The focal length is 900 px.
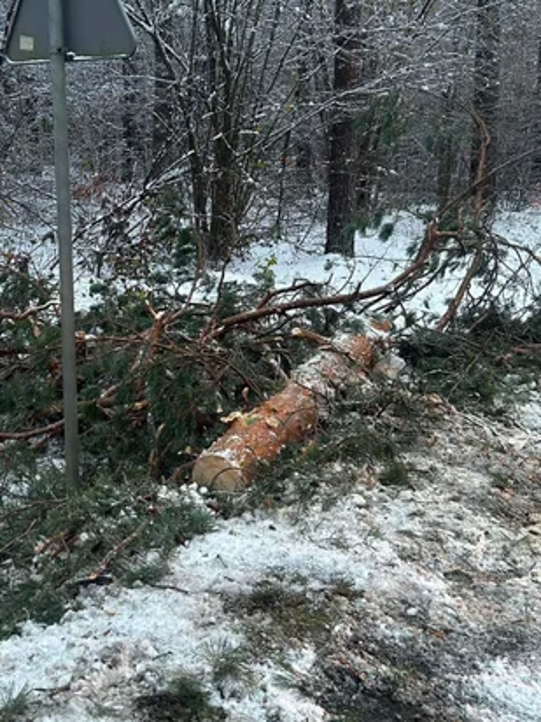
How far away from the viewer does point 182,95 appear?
352 inches

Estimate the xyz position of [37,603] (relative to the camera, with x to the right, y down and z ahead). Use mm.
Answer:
(-868, 900, 3396)

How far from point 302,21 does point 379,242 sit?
297 centimetres

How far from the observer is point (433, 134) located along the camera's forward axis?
1150 cm

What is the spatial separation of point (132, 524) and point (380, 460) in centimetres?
153

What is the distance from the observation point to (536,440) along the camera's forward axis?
5.44 meters

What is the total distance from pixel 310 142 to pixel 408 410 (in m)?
6.08

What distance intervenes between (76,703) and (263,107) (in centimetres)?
758

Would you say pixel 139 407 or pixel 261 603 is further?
pixel 139 407

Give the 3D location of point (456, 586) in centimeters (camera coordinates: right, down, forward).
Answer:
(77, 93, 380)

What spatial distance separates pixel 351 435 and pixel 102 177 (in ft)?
22.7

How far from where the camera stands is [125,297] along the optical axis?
669 cm

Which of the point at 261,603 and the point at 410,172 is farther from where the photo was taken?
the point at 410,172

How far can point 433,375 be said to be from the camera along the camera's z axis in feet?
20.7

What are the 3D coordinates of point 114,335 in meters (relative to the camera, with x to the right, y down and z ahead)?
(-1.01, -0.17, 5.84)

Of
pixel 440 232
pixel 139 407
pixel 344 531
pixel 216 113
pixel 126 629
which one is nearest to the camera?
pixel 126 629

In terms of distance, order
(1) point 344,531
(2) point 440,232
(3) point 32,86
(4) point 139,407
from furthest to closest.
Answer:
(3) point 32,86 → (2) point 440,232 → (4) point 139,407 → (1) point 344,531

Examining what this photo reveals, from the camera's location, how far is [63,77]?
3591 millimetres

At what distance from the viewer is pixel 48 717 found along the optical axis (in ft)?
8.97

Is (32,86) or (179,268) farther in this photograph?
(32,86)

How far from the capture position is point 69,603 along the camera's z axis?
3.41m

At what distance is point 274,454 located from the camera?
4804 mm

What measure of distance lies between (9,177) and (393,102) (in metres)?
5.05
